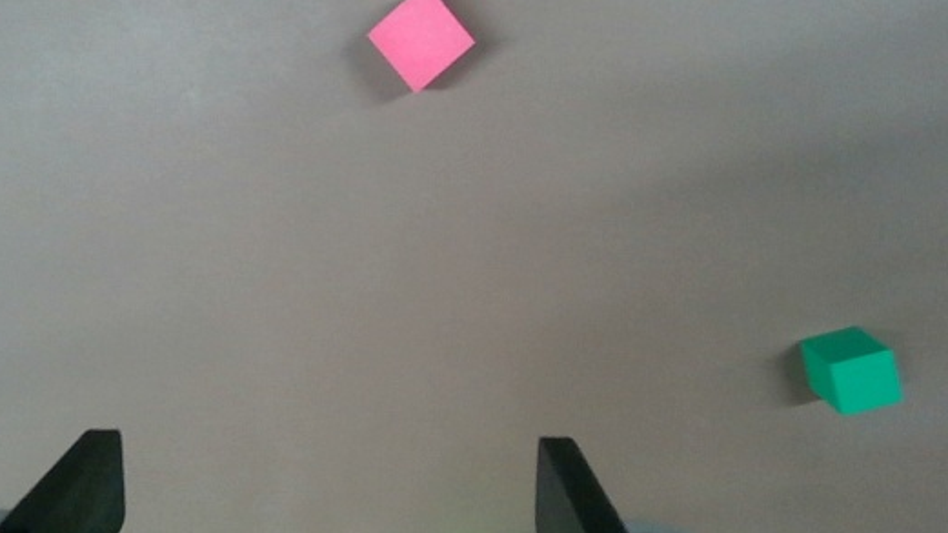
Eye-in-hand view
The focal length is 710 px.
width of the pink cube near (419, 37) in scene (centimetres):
5.8
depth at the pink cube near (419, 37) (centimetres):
54.3
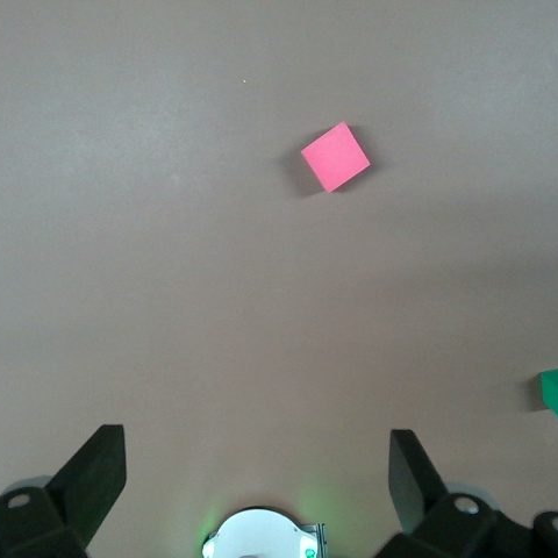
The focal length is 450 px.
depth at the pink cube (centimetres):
53.0
